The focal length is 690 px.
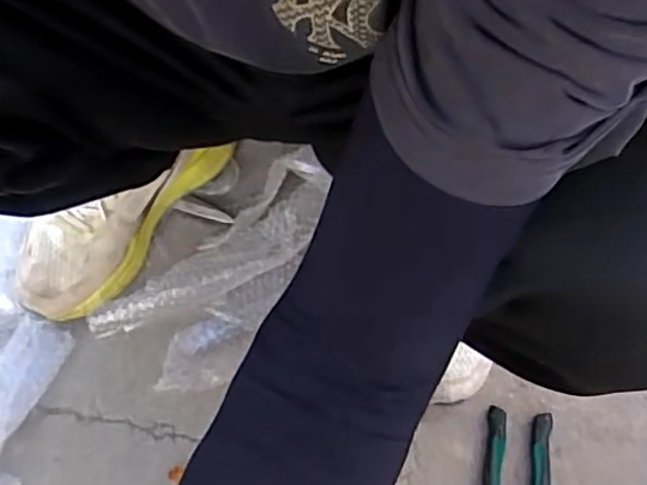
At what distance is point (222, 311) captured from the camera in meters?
0.668

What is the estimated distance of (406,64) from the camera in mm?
244

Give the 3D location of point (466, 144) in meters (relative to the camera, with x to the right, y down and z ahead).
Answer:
(0.048, -0.031, 0.226)

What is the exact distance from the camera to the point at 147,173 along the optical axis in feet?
1.928

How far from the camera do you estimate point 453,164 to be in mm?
230

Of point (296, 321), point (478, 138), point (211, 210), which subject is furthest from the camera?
point (211, 210)

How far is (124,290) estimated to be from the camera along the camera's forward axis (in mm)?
690

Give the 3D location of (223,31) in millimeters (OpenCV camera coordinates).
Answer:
(-43, -93, 324)

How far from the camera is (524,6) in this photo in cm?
20.7

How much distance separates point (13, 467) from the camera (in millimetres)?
628

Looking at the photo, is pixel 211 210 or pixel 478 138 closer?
pixel 478 138

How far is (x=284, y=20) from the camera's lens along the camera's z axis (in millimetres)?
311

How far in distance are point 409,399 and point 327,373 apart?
36 mm

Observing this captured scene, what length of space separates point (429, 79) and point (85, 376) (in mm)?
531

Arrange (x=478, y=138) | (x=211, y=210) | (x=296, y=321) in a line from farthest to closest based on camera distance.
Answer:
(x=211, y=210) → (x=296, y=321) → (x=478, y=138)

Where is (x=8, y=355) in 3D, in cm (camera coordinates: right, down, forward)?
(-28.2, 10.5, 64.7)

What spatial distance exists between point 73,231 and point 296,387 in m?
0.433

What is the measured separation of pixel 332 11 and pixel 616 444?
48.2cm

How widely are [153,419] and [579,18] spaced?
1.779ft

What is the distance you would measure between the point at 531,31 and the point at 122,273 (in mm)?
545

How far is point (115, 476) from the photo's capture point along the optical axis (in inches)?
24.37
